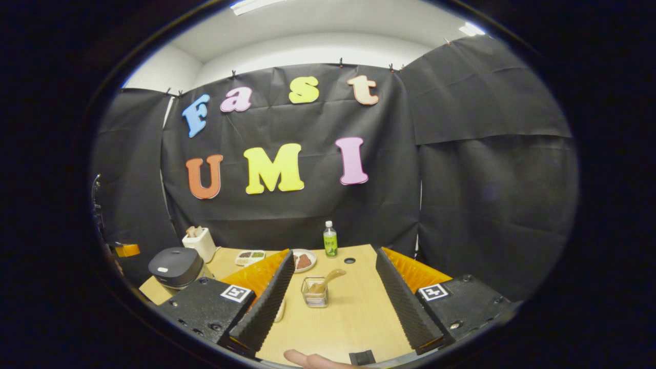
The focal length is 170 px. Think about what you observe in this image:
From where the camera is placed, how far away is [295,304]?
1.371ft

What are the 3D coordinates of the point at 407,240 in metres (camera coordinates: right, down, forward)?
(0.573, 0.428, 1.044)

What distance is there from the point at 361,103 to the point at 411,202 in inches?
31.71

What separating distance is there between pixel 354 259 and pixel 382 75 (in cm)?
140.3

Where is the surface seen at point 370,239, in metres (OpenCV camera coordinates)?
(0.279, 0.380, 1.026)

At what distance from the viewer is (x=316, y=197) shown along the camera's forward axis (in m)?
0.95

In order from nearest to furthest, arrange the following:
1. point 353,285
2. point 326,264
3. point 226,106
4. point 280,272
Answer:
point 280,272
point 353,285
point 326,264
point 226,106

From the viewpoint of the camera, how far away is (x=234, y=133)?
87.4 centimetres

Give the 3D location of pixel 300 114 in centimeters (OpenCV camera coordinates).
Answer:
(-16.8, -51.3, 92.4)

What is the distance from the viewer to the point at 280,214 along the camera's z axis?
36.63 inches

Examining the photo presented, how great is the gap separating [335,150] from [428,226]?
825mm

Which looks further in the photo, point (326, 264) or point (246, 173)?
point (246, 173)

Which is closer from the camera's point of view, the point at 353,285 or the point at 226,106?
the point at 353,285

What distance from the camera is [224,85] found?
2.689 feet

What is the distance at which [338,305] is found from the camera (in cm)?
41.3

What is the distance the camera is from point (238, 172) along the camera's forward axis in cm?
89.0

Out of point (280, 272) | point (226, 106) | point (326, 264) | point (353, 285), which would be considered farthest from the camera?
point (226, 106)

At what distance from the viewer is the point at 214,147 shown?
2.802ft

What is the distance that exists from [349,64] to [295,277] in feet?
5.07

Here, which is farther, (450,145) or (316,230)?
(316,230)

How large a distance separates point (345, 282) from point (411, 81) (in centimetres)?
140.8

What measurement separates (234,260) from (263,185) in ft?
1.67

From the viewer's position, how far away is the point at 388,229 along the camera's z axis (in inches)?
40.37
